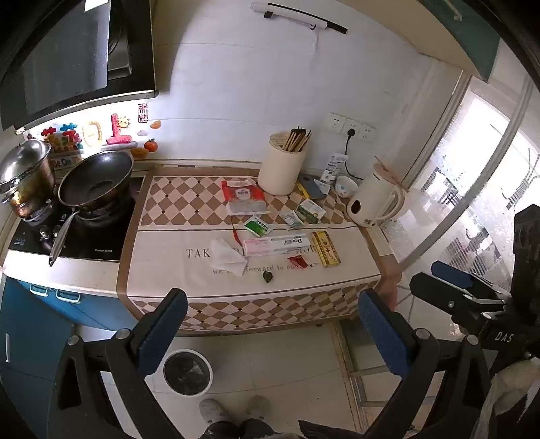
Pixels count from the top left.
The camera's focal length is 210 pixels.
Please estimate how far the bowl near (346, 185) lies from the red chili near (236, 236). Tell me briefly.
approx 57.3 centimeters

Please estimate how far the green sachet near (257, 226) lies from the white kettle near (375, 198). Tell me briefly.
approx 46.3 centimeters

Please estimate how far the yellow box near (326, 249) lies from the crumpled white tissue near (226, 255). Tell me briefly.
approx 33.3 centimeters

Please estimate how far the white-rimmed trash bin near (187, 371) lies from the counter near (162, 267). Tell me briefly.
approx 71.3 centimeters

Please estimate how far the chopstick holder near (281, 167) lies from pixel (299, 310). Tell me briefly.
approx 51.5 centimeters

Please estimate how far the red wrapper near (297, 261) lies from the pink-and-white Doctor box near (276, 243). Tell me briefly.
approx 9.0 centimeters

